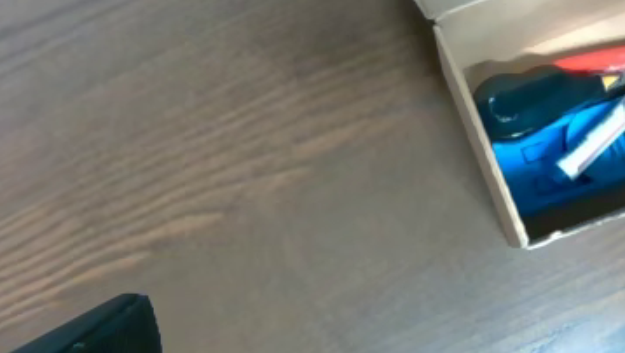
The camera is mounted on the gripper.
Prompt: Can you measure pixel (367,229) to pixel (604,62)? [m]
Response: 0.201 m.

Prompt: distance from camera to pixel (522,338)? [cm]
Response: 36.7 cm.

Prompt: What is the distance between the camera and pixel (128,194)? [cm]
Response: 46.0 cm.

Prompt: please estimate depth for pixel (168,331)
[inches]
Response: 17.2 in.

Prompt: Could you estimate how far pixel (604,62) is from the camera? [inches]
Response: 13.8 in.

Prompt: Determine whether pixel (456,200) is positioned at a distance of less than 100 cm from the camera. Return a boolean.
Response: True

